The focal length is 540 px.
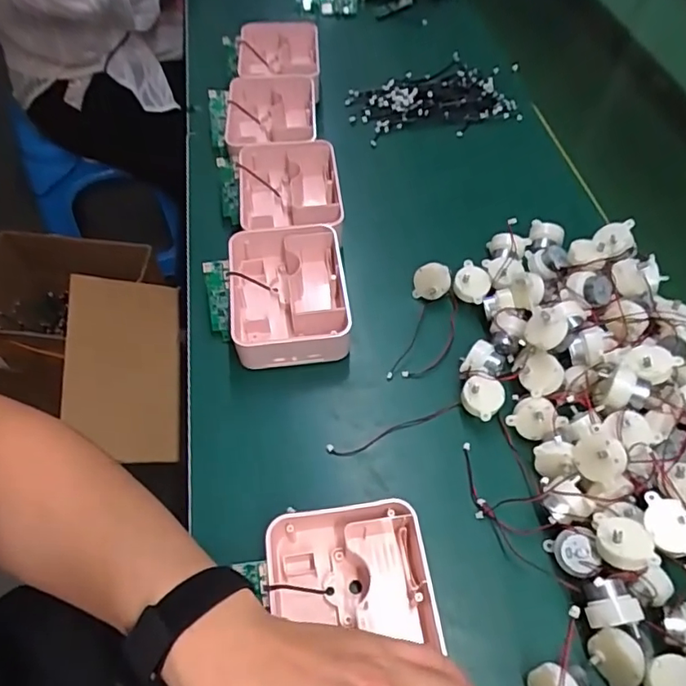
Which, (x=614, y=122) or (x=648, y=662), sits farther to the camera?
(x=614, y=122)

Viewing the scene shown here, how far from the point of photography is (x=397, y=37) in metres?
0.845

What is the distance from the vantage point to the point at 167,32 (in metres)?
0.957

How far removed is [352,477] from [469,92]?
51.6cm

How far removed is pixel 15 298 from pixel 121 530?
1028mm

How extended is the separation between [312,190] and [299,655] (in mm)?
454

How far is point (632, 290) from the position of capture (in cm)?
46.5

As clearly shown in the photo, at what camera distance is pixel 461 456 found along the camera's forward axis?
1.389 ft

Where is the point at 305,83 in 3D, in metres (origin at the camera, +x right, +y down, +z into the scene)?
(-0.043, -0.301, 0.630)

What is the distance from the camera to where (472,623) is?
1.210 ft

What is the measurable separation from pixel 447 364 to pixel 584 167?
103.4cm

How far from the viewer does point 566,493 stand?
0.376m

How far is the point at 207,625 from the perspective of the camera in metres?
0.271

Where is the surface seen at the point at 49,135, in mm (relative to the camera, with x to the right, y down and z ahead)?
(-571, -402, 1054)

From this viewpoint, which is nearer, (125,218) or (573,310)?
(573,310)

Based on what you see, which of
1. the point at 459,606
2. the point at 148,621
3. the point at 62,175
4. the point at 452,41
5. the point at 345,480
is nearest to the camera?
the point at 148,621

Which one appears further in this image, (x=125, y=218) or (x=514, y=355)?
(x=125, y=218)

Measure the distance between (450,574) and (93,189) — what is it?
3.641 ft

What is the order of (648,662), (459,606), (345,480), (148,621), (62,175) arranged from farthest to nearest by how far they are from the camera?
(62,175), (345,480), (459,606), (648,662), (148,621)

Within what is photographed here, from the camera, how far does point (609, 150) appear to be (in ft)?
3.999

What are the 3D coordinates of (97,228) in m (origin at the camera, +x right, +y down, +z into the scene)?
(-0.564, -0.264, 1.247)

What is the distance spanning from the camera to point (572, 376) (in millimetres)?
432

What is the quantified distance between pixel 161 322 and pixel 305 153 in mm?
483
